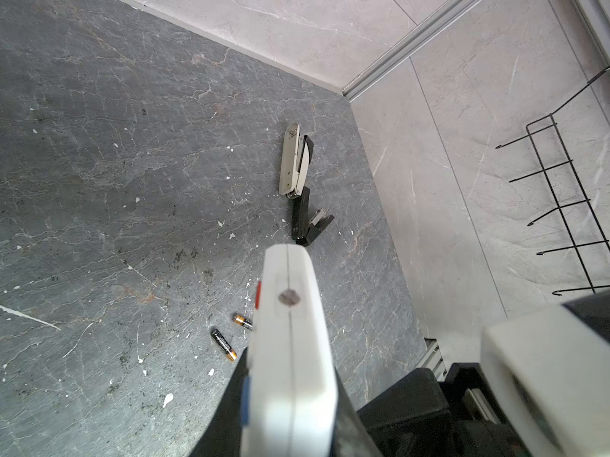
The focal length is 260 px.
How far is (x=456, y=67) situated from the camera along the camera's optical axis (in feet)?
2.120

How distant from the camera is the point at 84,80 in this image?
0.946ft

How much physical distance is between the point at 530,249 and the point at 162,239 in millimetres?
727

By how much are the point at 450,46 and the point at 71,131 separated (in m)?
0.799

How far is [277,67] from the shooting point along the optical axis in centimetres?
58.8

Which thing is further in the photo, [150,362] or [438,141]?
[438,141]

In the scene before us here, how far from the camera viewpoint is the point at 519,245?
24.11 inches

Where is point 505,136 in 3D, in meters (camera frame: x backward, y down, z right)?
(-0.604, -0.195, 0.446)

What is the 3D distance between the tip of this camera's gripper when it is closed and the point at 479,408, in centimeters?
9.5

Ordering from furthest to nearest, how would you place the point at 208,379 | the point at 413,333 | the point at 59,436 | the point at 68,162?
the point at 413,333 → the point at 208,379 → the point at 68,162 → the point at 59,436

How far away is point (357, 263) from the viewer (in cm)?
59.2

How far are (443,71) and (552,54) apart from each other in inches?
7.72

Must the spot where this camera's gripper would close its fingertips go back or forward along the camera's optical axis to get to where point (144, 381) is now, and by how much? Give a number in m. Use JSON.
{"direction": "forward", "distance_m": 0.171}

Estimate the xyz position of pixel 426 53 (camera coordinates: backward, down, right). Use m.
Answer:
(-0.682, -0.432, 0.317)

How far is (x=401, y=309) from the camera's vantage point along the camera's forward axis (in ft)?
2.200

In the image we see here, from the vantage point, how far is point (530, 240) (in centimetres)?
59.9

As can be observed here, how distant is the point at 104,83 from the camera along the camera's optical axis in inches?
11.95

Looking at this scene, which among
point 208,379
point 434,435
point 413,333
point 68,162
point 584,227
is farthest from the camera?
point 413,333

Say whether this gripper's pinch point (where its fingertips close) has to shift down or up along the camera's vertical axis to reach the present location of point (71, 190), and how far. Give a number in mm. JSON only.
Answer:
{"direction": "up", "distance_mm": 84}

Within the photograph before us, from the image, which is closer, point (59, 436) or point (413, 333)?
point (59, 436)

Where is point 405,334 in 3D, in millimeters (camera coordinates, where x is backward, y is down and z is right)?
(-653, 237, 239)

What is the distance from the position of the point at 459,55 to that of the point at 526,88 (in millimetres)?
165

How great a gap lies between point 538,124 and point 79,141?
0.808 m

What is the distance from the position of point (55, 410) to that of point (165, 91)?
37.3 centimetres

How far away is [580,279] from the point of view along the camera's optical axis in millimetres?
558

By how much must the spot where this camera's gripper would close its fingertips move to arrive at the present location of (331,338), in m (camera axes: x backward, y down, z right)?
(-0.381, 0.138, 0.054)
